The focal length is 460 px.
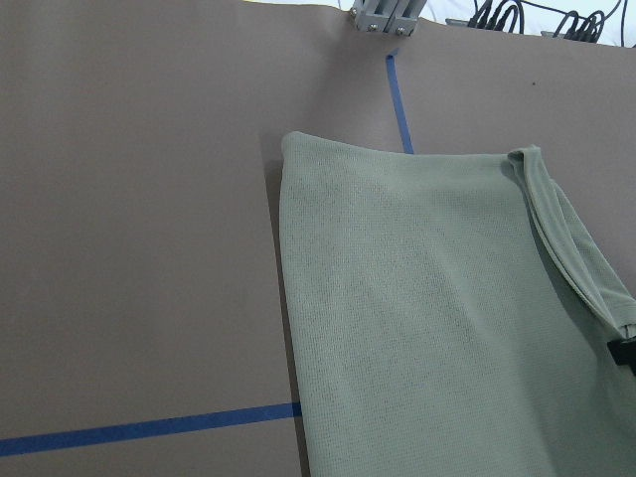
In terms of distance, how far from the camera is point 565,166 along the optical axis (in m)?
0.51

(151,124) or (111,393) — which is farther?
(151,124)

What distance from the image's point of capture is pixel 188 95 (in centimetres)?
41.7

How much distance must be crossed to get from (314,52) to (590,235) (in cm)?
34.4

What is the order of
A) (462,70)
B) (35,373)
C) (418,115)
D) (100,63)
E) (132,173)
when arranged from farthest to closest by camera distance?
(462,70) → (418,115) → (100,63) → (132,173) → (35,373)

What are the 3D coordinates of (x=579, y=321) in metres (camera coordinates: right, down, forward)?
(0.243, 0.075, 0.429)

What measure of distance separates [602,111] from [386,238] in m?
0.36

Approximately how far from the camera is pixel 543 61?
1.860 ft

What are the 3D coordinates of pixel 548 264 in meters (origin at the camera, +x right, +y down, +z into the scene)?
(0.222, 0.023, 0.448)

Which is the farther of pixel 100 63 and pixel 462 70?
pixel 462 70

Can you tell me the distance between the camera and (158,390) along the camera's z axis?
1.053 feet

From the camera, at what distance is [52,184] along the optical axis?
356 mm

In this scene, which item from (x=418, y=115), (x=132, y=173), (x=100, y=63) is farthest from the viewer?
(x=418, y=115)

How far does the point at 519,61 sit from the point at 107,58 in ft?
1.50

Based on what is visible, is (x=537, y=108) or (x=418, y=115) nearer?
(x=418, y=115)

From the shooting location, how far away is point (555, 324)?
42.2 cm

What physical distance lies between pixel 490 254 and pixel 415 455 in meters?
0.19

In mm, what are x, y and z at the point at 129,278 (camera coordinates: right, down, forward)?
(-141, 28, 344)

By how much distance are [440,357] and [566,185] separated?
25.7cm

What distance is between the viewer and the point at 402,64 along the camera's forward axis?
0.50 meters

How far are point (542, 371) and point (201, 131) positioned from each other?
363 mm

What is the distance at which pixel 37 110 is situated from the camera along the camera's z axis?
37.5 centimetres

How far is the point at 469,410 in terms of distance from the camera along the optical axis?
0.37 m
